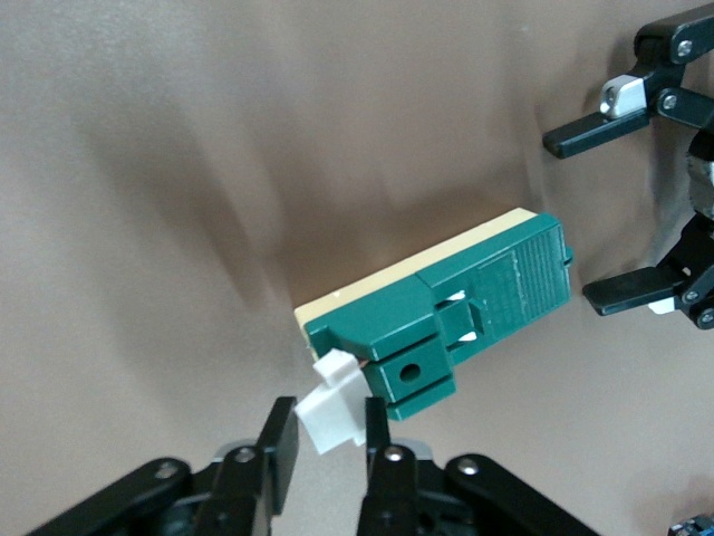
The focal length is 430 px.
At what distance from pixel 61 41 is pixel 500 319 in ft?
0.618

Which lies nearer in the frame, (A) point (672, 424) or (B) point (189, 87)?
(B) point (189, 87)

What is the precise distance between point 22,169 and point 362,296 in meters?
0.127

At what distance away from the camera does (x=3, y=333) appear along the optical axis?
0.509ft

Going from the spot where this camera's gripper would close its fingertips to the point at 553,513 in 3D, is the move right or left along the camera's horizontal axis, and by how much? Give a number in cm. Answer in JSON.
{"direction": "right", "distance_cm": 5.3}

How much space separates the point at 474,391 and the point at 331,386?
115 mm

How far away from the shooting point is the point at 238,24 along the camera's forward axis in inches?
5.76

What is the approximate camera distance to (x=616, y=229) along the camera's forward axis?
230mm

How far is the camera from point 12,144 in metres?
0.138

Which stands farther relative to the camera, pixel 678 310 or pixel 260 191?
pixel 678 310

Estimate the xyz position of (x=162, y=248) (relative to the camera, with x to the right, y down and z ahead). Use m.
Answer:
(-0.075, -0.008, 0.163)

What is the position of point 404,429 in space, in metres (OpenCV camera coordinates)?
(0.024, 0.086, 0.231)

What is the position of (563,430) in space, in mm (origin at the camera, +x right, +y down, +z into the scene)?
(130, 102, 273)

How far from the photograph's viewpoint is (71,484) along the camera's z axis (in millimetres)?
182

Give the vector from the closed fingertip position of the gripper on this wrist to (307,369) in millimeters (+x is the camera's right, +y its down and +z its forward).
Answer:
(-13, -14, 36)

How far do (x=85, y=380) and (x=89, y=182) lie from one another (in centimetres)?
7.9

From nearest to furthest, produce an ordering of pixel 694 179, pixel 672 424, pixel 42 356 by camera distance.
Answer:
pixel 42 356
pixel 694 179
pixel 672 424

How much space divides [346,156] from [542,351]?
159 mm

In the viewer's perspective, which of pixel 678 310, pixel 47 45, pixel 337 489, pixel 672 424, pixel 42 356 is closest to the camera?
pixel 47 45

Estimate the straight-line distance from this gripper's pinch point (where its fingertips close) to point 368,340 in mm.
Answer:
38

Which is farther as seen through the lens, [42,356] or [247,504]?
[42,356]

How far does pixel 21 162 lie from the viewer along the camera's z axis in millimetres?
140

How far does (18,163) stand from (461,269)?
0.529 ft

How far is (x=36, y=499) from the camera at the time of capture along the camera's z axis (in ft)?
0.590

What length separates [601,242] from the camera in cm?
23.1

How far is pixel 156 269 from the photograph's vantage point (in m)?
0.164

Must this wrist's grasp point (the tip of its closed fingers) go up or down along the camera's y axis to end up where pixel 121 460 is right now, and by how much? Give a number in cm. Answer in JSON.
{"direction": "down", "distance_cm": 2.3}
